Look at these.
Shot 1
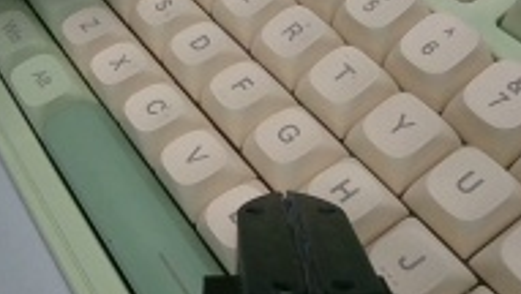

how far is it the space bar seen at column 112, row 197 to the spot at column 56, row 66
4.8 centimeters
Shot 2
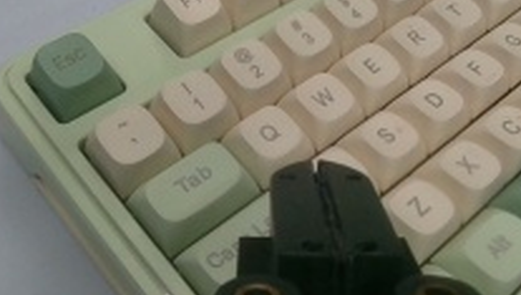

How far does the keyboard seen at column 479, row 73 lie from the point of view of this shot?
15.5 centimeters
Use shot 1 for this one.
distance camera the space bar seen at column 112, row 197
13.2 centimeters
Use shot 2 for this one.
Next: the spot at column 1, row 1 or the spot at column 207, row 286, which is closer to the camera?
The spot at column 207, row 286
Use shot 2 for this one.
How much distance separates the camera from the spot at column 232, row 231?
12.3 centimeters
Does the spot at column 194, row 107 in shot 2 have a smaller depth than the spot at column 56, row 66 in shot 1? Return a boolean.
True
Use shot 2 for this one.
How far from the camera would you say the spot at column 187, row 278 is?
12.0 centimeters
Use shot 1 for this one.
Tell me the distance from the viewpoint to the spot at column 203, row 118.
14.2 centimeters
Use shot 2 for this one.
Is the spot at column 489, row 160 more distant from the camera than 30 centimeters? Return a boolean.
False
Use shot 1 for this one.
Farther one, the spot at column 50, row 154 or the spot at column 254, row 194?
The spot at column 50, row 154
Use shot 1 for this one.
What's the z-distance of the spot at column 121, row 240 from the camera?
12.5 centimeters
